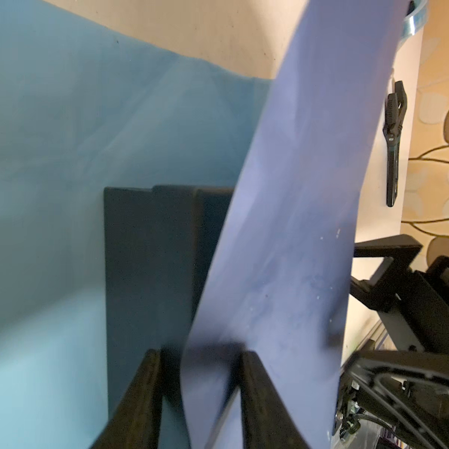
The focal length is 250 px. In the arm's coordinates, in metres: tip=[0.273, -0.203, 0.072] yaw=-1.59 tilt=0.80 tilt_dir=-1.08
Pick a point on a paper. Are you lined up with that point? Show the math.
Paper: at (274, 300)
Spot straight below the gripper: (200, 368)
Error right in the picture ≈ 0.026 m
Error up in the picture ≈ 0.021 m
Picture right, in the arm's axes = (cos(yaw), sin(yaw)) = (cos(-1.59), sin(-1.59)) = (-0.019, -1.000)
Picture up, in the arm's axes = (-sin(yaw), cos(yaw)) = (1.000, -0.019)
Move = error right × picture right + error up × picture up = 0.026 × (-0.019, -1.000) + 0.021 × (1.000, -0.019) = (0.021, -0.026) m
Target = tip + move = (0.273, -0.203) + (0.021, -0.026) = (0.294, -0.229) m
Length of the move = √(0.021² + (-0.026)²) = 0.033 m
Lined up (within 0.02 m)? 0.033 ≥ 0.02, so no
